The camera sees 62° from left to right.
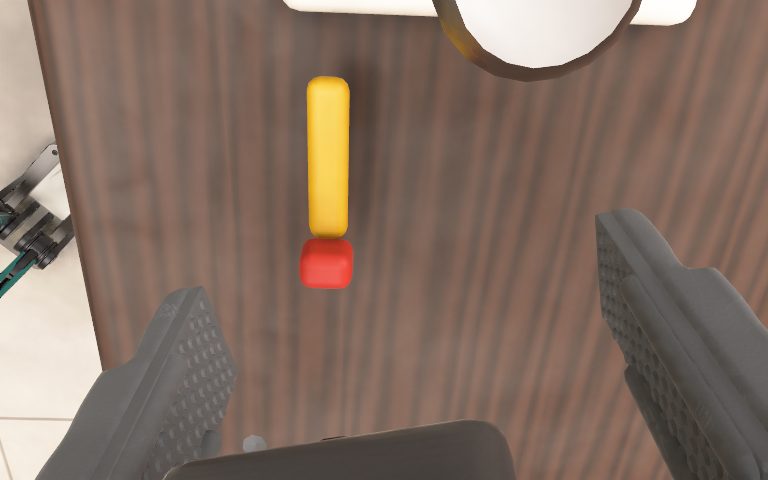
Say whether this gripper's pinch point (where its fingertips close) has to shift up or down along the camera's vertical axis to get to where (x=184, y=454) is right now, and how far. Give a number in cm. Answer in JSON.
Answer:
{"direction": "down", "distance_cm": 3.0}

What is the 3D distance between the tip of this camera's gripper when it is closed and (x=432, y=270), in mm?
75

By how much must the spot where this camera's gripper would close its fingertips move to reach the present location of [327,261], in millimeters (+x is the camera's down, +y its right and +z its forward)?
(-8, -22, 29)

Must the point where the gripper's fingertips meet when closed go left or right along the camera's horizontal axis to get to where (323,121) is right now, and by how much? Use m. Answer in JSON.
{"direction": "left", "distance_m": 0.022}

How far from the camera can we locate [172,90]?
20.0 cm

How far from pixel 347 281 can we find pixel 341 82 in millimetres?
58

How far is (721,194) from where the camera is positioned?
0.219 m

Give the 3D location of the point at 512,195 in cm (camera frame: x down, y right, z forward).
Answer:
(-1.5, 4.4, 21.8)

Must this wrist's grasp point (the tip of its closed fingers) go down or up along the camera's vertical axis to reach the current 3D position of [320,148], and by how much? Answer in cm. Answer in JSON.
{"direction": "up", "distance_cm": 4.1}

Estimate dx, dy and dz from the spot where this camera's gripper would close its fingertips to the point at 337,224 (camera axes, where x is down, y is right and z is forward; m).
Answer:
(-0.019, -0.019, 0.036)

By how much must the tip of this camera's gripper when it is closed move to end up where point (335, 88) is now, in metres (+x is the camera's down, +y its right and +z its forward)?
(-0.056, -0.018, 0.018)

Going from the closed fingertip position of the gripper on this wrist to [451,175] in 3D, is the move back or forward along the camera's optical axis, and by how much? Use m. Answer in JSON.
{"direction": "forward", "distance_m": 0.057}

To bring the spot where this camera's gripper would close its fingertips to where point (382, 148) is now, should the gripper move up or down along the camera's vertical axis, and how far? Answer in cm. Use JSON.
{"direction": "up", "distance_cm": 4.5}

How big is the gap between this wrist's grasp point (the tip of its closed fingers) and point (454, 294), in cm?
8.1

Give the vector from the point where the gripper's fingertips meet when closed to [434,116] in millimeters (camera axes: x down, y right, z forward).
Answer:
(-54, 11, 48)

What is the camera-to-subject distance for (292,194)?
0.217 m

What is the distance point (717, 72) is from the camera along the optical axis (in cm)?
20.0

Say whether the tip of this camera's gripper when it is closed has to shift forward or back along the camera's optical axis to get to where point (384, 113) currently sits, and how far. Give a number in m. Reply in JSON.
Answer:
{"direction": "forward", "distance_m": 0.047}
